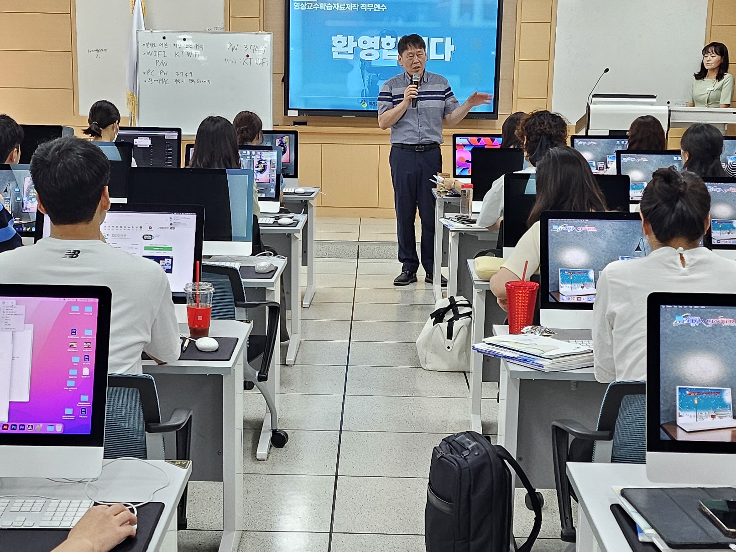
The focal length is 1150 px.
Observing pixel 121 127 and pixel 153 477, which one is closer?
pixel 153 477

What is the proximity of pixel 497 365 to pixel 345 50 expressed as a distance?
7.82m

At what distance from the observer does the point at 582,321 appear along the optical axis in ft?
13.1

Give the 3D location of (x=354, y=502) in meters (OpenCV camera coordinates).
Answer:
(-0.05, 0.83, 4.17)

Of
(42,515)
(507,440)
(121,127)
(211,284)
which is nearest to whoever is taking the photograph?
(42,515)

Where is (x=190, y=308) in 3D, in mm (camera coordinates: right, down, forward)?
(-573, 105, 3669)

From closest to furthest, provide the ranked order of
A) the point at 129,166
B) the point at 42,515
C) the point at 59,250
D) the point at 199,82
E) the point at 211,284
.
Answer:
the point at 42,515 → the point at 59,250 → the point at 211,284 → the point at 129,166 → the point at 199,82

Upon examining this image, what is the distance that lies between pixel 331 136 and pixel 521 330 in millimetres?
8520

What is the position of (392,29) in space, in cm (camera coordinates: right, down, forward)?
(25, -257, 1219)

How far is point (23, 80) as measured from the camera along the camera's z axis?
12144 mm

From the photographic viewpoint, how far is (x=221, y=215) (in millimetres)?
5274

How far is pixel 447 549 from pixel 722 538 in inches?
57.6

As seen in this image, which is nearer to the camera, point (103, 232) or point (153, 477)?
point (153, 477)

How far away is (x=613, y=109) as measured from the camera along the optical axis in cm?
901

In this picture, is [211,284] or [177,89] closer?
[211,284]

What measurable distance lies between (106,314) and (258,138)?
19.0 ft

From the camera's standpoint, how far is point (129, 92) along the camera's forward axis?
11786mm

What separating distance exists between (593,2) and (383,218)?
3.06 metres

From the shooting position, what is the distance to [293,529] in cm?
390

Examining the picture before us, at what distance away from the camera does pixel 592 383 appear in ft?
12.3

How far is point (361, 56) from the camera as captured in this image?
12.2m

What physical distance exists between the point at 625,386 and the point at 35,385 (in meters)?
1.53

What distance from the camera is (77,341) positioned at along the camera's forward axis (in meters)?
2.23
